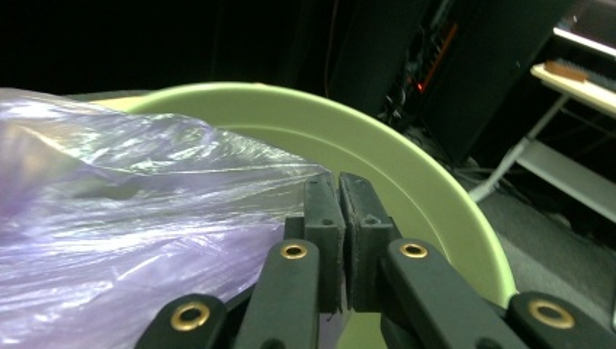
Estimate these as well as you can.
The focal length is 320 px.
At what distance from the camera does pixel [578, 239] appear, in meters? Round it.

About 1.71 meters

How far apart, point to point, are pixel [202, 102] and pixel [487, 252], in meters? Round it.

About 0.19 meters

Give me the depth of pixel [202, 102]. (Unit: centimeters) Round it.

About 21 centimeters

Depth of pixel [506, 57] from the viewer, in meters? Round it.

About 1.42 meters

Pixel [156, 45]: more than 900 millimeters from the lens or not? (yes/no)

Yes

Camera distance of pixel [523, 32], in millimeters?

About 1351 millimeters

